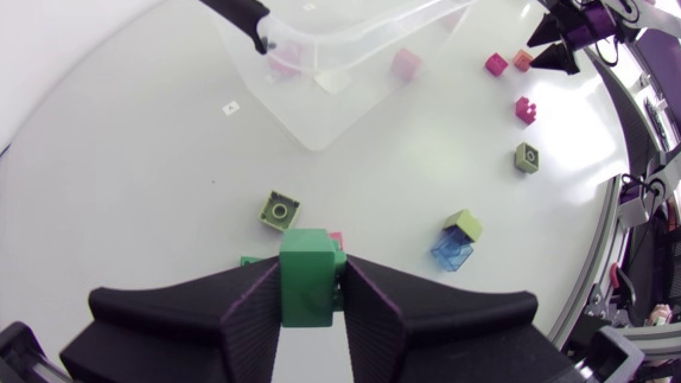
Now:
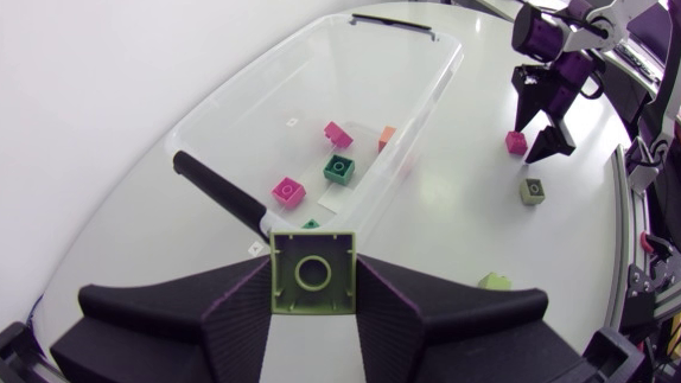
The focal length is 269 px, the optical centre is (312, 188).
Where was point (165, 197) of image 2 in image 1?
[158, 47]
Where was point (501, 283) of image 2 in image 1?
[473, 226]
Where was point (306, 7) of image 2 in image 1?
out of view
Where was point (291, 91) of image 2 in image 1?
out of view
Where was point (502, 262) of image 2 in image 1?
[477, 209]
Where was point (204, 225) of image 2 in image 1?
[187, 77]
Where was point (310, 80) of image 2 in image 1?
out of view
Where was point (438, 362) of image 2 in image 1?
on the gripper
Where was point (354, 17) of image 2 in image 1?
out of view
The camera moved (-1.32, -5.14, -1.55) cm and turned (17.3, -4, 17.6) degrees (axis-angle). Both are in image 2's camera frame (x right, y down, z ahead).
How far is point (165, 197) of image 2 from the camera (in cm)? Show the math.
Same point in image 1: (158, 47)
Lens distortion: too large to triangulate
Depth ~ 42.3 cm
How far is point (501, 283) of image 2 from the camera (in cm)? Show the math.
Same point in image 1: (473, 226)
Lens distortion: too large to triangulate
Depth ~ 22.2 cm
